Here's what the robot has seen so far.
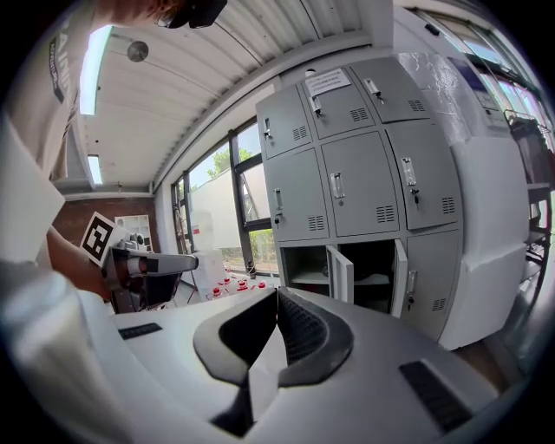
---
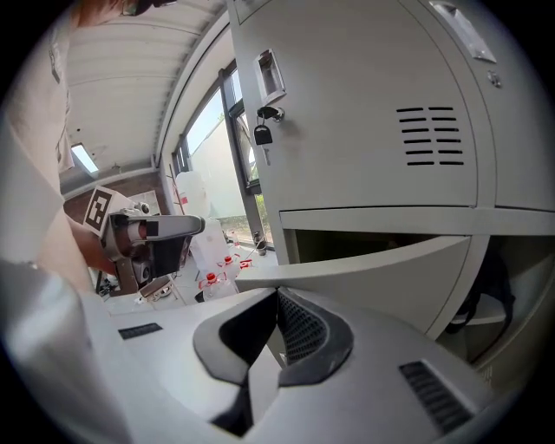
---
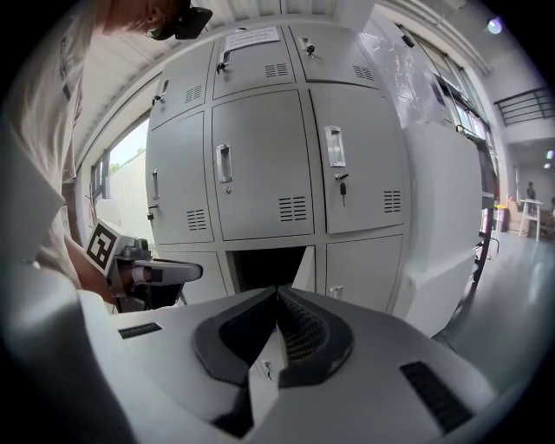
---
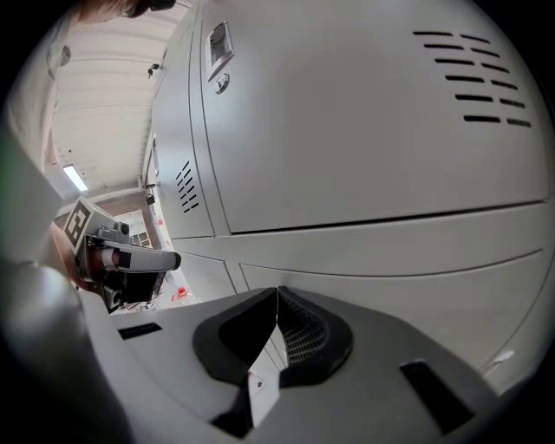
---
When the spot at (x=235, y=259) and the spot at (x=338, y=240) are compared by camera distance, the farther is the spot at (x=235, y=259).
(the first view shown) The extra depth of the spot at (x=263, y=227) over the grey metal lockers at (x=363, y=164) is 46.8 in.
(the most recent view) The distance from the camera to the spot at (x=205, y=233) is 6.2 in.
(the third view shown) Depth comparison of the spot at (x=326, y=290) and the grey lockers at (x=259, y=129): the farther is the spot at (x=326, y=290).
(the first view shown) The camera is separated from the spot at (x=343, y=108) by 17.9 in.
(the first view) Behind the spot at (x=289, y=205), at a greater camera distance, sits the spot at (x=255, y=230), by 42.0 in.
